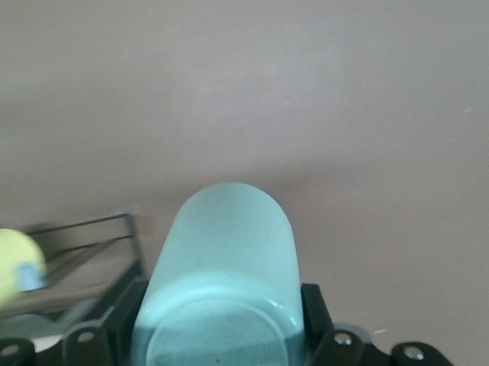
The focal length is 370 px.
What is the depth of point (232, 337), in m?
0.109
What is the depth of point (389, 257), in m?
0.462
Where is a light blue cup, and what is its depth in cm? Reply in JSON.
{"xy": [218, 327], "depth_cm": 10.9}
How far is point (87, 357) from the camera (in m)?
0.103
